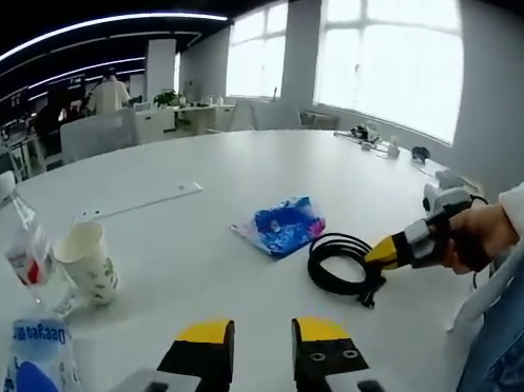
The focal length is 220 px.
Cutting a strip off one side of this photo to lose the paper cup but keep the crinkly blue-and-white plastic packet seen at (280, 229), which side should I cut, right or left?
Answer:
Left.
To tow the crinkly blue-and-white plastic packet seen at (280, 229) over to the paper cup, which way should the robot drag it, left or right?
Answer:
Left.
Under the convention that brightness falls off with distance from the lens in a depth image, which object shows up more dimly, the crinkly blue-and-white plastic packet seen at (280, 229) or the paper cup?
Answer:
The crinkly blue-and-white plastic packet.
Someone says the crinkly blue-and-white plastic packet seen at (280, 229) is nearer to the camera than the paper cup. Are they right?
Answer:
No.
